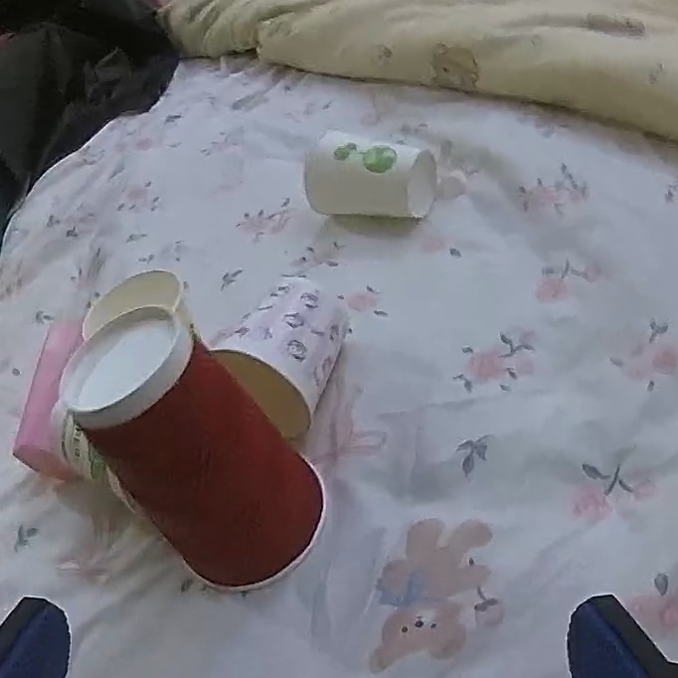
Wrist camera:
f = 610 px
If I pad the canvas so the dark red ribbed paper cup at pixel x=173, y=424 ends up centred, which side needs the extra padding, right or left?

left

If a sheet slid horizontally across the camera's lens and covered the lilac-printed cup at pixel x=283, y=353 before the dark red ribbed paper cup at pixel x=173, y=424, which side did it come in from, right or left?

right

